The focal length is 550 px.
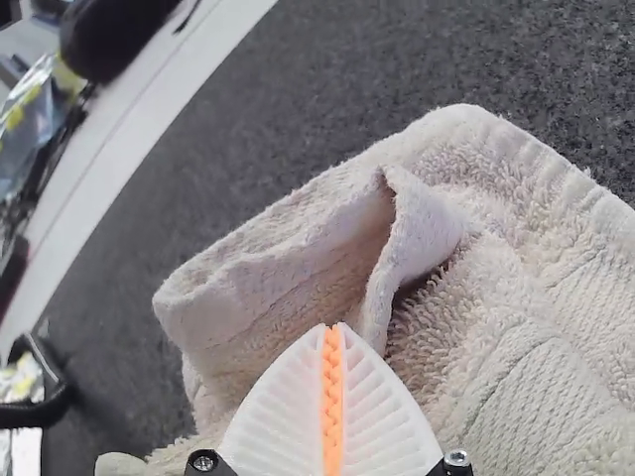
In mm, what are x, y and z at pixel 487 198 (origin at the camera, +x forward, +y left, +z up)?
(139, -43, 13)

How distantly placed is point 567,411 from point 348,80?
171 mm

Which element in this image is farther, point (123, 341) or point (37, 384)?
point (37, 384)

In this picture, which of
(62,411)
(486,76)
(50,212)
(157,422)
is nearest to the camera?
(486,76)

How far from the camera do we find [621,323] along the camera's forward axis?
0.320ft

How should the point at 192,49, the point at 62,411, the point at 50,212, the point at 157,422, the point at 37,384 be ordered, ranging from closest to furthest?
1. the point at 157,422
2. the point at 62,411
3. the point at 37,384
4. the point at 192,49
5. the point at 50,212

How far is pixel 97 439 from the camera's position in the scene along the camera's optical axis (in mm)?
233

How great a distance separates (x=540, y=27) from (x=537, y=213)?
0.245 feet

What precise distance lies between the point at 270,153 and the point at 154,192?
12.0cm

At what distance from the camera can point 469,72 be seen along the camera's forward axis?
170 millimetres

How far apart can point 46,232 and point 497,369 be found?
0.660m

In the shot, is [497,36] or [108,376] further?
[108,376]

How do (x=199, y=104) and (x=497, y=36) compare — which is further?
(x=199, y=104)

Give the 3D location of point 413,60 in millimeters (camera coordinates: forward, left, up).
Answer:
(197, -34, 73)

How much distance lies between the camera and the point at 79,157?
697 millimetres

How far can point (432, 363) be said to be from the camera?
12.1cm

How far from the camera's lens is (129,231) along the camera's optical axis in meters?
0.327

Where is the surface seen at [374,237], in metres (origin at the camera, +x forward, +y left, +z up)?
(0.125, -0.011, 0.003)

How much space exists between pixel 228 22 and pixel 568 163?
1.382 feet

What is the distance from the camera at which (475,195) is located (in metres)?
0.142

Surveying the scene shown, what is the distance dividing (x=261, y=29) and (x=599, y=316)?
30.3 centimetres

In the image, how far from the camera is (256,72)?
0.301 m

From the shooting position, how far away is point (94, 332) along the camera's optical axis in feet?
0.964
